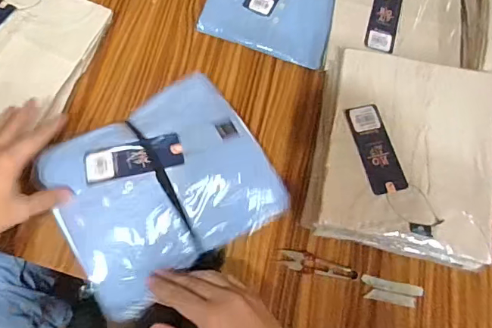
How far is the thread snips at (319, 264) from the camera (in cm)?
57.7
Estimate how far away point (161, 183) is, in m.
0.518
